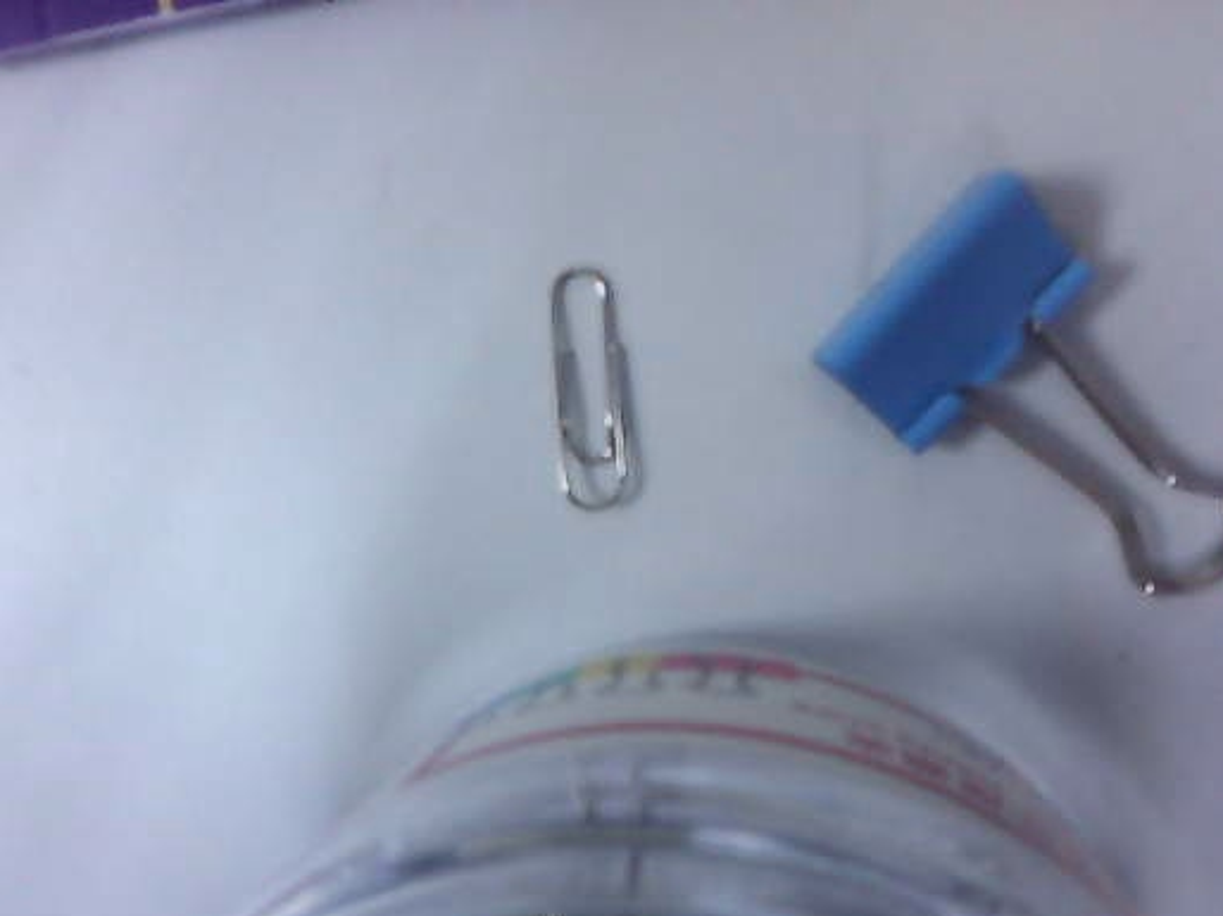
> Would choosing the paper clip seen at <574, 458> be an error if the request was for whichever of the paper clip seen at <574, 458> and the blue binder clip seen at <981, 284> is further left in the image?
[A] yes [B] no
B
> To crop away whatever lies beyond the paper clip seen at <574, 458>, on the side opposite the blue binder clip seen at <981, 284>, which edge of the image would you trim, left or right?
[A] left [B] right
A
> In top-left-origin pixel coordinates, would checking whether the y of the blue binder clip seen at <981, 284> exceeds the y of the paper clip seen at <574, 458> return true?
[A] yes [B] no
B
